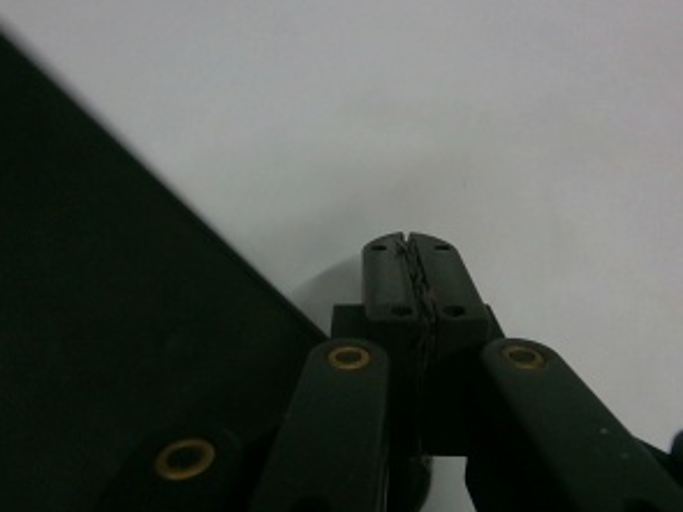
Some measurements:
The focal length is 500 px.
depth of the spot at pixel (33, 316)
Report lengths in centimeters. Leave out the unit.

9.6

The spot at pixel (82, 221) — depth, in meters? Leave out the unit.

0.103

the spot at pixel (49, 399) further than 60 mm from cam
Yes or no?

yes

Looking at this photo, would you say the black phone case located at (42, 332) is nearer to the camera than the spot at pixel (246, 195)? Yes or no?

yes

